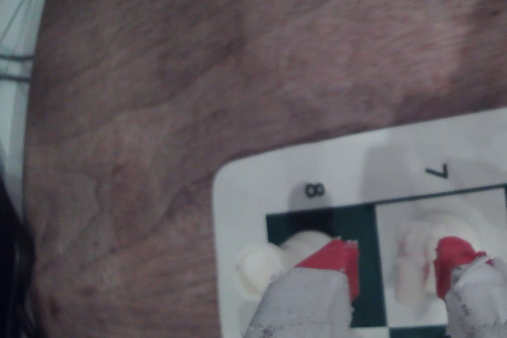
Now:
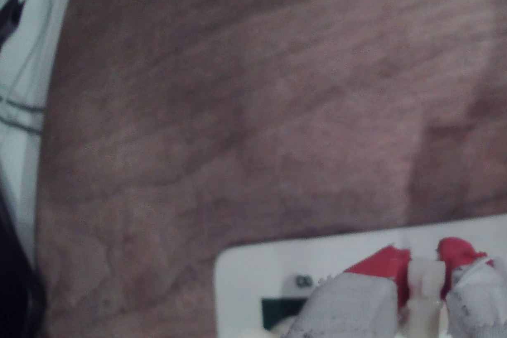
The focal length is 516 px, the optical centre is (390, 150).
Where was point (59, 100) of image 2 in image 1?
[49, 41]
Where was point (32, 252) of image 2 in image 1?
[20, 203]
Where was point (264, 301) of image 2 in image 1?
[268, 217]
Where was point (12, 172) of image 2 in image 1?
[1, 127]
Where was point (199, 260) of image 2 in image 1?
[194, 182]
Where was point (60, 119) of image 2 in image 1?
[49, 60]
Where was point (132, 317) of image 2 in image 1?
[121, 258]
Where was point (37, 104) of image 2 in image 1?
[26, 52]
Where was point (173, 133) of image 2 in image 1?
[168, 50]
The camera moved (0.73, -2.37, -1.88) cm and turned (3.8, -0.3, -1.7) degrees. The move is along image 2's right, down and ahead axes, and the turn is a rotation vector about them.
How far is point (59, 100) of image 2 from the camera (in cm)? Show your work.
Same point in image 1: (49, 41)
Lens distortion: too large to triangulate
Depth by eye ≈ 25.0 cm
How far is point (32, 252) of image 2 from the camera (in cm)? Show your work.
Same point in image 1: (20, 203)
Lens distortion: too large to triangulate
Depth by eye ≈ 23.6 cm
